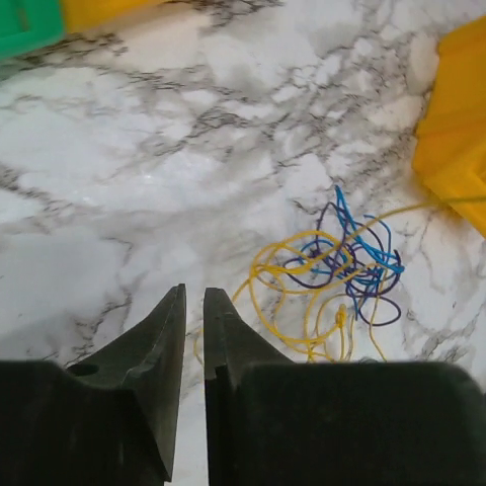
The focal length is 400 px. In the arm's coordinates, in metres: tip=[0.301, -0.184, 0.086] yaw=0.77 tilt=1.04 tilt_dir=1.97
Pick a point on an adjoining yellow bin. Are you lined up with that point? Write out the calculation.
Adjoining yellow bin: pixel (477, 132)
Spot straight below the gripper: (133, 290)
Error right in the picture ≈ 0.240 m
Error up in the picture ≈ 0.113 m
Picture right, in the arm's axes = (cos(yaw), sin(yaw)) = (cos(0.77), sin(0.77)) = (0.718, 0.696)
Picture up, in the arm's axes = (-sin(yaw), cos(yaw)) = (-0.696, 0.718)
Move = error right × picture right + error up × picture up = 0.240 × (0.718, 0.696) + 0.113 × (-0.696, 0.718) = (0.094, 0.248) m
Goal = tip + move = (0.301, -0.184) + (0.094, 0.248) = (0.395, 0.064) m
Length of the move = √(0.094² + 0.248²) = 0.265 m
Lined up (within 0.02 m)? 0.265 ≥ 0.02, so no
